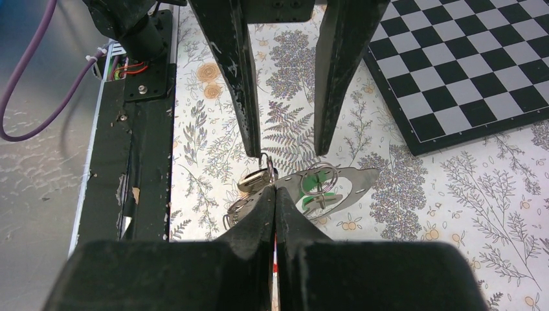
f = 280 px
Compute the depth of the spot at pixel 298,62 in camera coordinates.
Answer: 0.45 m.
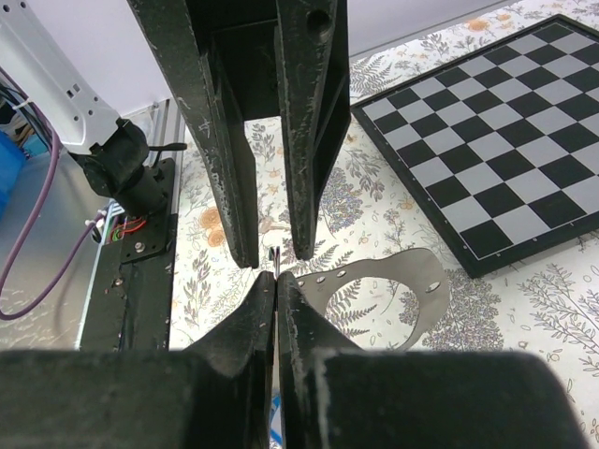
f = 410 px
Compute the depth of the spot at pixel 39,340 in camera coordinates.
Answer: 0.50 m.
